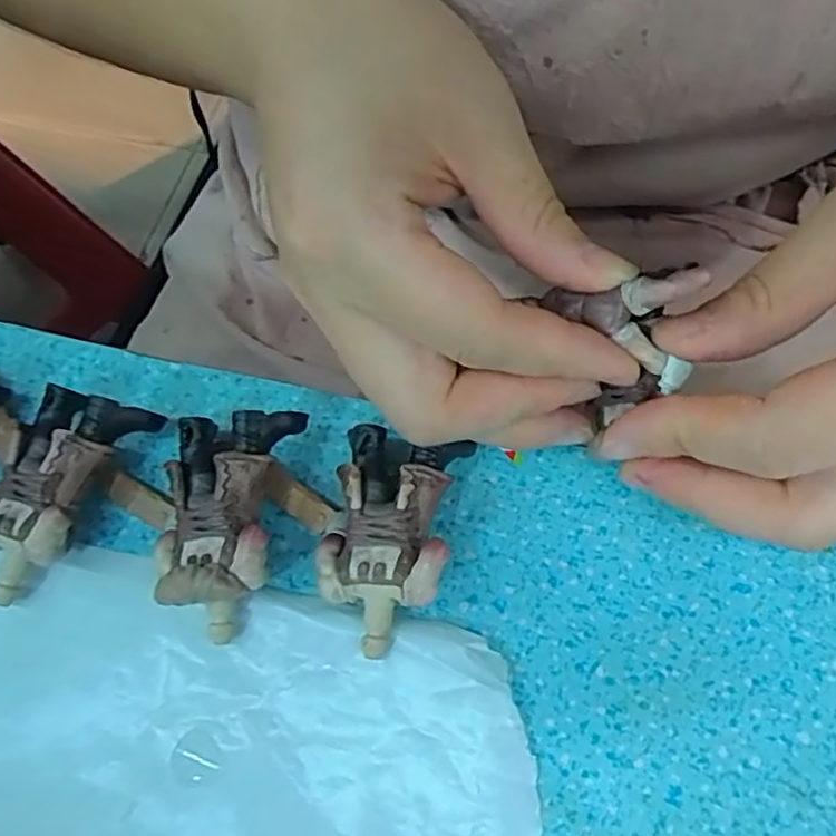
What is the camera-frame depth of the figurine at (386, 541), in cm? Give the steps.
Edge pixels: (423, 447), (368, 658)
Actual size across the view ≈ 5.8 cm
Size in pixels = √((423 - 368)² + (658 - 447)²) = 218 px
Focal length ≈ 690 px
Depth = focal length × actual size / size in pixels = 690 × 5.8 / 218 = 18.4 cm
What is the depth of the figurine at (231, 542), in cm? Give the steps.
Edge pixels: (280, 411), (219, 644)
Actual size across the view ≈ 6.5 cm
Size in pixels = √((280 - 219)² + (644 - 411)²) = 241 px
Depth = focal length × actual size / size in pixels = 690 × 6.5 / 241 = 18.6 cm
